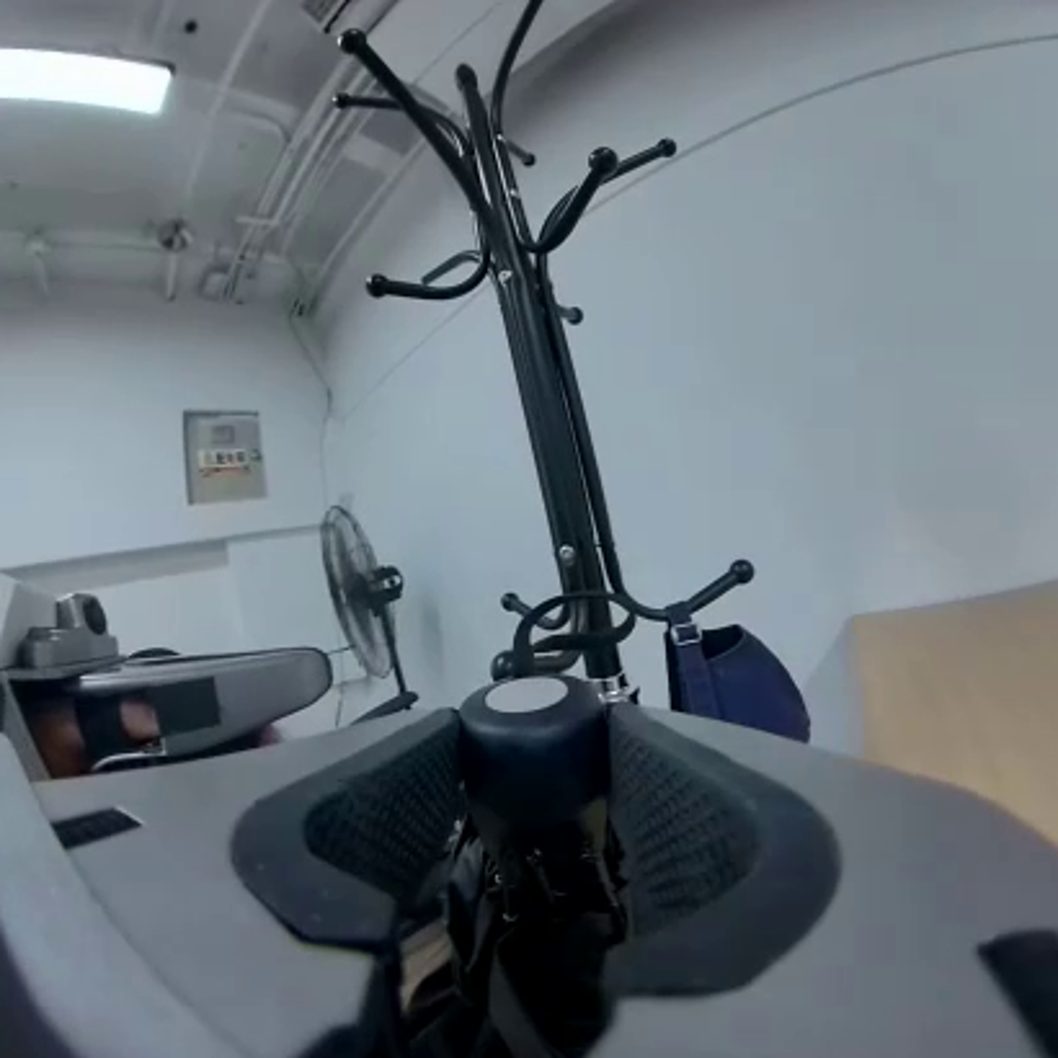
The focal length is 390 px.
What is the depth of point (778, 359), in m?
0.905
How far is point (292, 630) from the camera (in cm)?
210.6
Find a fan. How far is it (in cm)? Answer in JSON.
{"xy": [365, 589], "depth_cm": 158.7}
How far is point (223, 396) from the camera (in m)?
1.966
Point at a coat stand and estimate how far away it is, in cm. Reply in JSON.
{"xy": [550, 419], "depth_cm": 32.4}
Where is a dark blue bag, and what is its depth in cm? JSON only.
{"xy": [736, 685], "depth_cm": 28.1}
